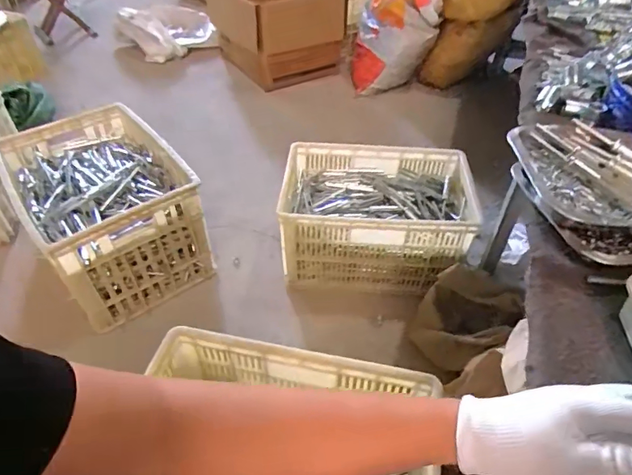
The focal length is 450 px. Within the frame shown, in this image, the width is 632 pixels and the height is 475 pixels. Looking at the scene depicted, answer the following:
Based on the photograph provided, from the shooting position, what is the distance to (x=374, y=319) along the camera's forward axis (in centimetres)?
110.7

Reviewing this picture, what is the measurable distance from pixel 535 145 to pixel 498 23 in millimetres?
1443

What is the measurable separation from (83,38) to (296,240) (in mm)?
2046

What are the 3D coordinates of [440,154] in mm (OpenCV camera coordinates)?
(332, -220, 1199)

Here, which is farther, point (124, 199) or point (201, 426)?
point (124, 199)

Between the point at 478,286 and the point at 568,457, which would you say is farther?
the point at 478,286

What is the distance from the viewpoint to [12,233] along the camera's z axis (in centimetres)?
124.0

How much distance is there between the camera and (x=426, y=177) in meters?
1.211

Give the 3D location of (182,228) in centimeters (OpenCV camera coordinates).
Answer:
(-31.7, -2.2, 106.8)

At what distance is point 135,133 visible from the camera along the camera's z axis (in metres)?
1.235

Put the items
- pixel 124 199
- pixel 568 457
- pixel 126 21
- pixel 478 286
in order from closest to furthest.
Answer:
pixel 568 457
pixel 478 286
pixel 124 199
pixel 126 21

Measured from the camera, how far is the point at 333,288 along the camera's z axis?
1108mm

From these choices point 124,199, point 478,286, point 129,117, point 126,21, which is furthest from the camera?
point 126,21

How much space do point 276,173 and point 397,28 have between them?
77.3 centimetres

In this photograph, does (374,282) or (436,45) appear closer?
(374,282)

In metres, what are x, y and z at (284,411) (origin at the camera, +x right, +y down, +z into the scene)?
(-0.022, 0.124, 0.319)

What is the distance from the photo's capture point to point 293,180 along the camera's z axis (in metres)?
1.145

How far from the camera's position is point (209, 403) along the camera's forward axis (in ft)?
1.037

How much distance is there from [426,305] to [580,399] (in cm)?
76.0

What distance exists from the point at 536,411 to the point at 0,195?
1.369 m

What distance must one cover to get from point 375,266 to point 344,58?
121.9 cm

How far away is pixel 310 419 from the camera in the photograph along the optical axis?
1.037ft

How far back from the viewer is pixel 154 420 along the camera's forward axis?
299 millimetres
